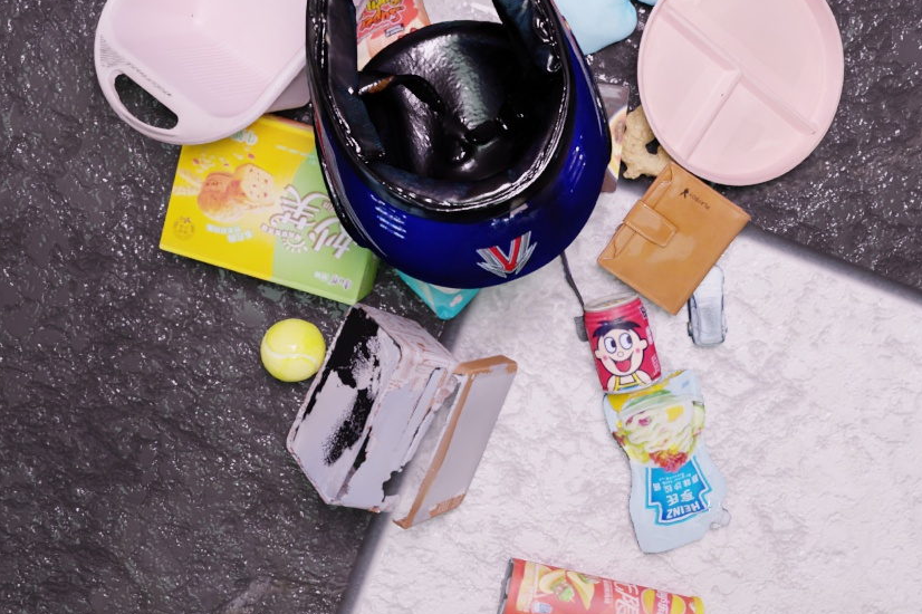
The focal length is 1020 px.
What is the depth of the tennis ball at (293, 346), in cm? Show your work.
Edges: (259, 350), (325, 350)
Real size ≈ 6.9 cm
Apparent size = 325 - 259 = 66 px
Distance = focal length · real size / apparent size = 1020 · 6.9 / 66 = 106.6 cm
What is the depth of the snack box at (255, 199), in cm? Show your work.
Edges: (169, 201), (379, 262)
Real size ≈ 22.0 cm
Apparent size = √((379 - 169)² + (262 - 201)²) = 219 px
Distance = focal length · real size / apparent size = 1020 · 22.0 / 219 = 102.5 cm
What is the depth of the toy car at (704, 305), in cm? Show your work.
Edges: (712, 266), (716, 345)
Real size ≈ 8.3 cm
Apparent size = √((716 - 712)² + (345 - 266)²) = 79 px
Distance = focal length · real size / apparent size = 1020 · 8.3 / 79 = 107.2 cm
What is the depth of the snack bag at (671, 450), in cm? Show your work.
Edges: (646, 386), (688, 544)
Real size ≈ 17.6 cm
Apparent size = √((688 - 646)² + (544 - 386)²) = 163 px
Distance = focal length · real size / apparent size = 1020 · 17.6 / 163 = 110.1 cm
